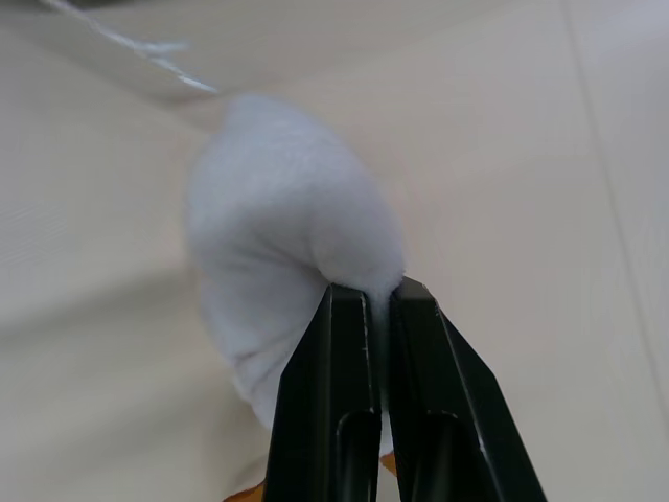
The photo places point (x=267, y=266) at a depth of 8.9 centimeters.
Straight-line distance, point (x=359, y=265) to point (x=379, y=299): 0.8 centimeters.
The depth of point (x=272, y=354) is 9.5 centimeters.
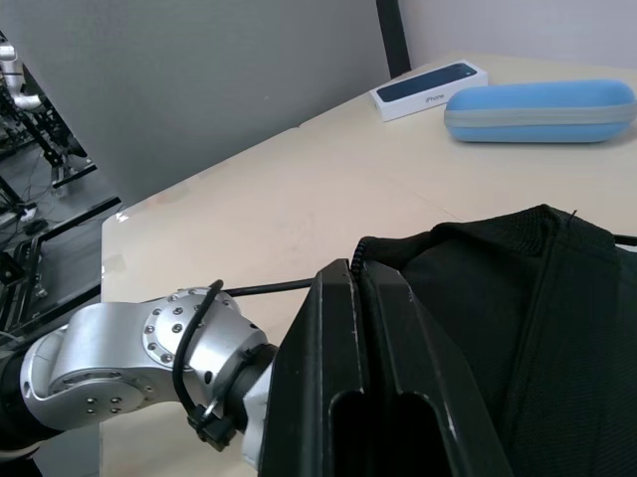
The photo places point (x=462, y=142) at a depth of 50.6 centimeters.
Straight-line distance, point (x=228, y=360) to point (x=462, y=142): 42.3 centimeters.
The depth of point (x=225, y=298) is 24.6 centimeters.
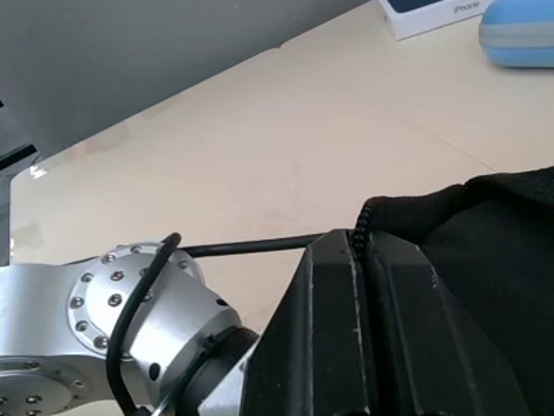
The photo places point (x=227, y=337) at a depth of 22.1 centimeters.
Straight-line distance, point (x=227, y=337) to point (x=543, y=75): 38.7 centimeters.
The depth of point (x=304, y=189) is 43.5 centimeters.
